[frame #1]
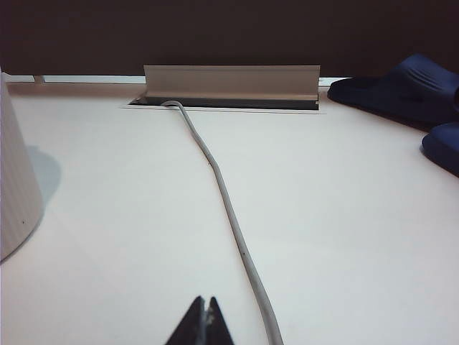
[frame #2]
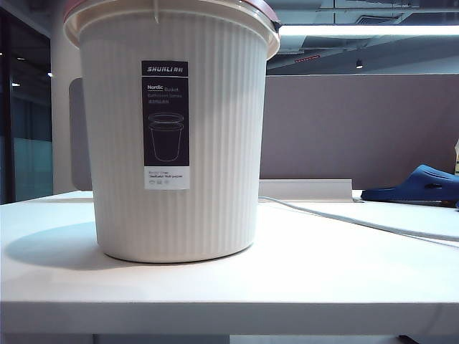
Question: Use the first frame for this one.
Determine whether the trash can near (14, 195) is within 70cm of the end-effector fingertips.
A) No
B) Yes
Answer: B) Yes

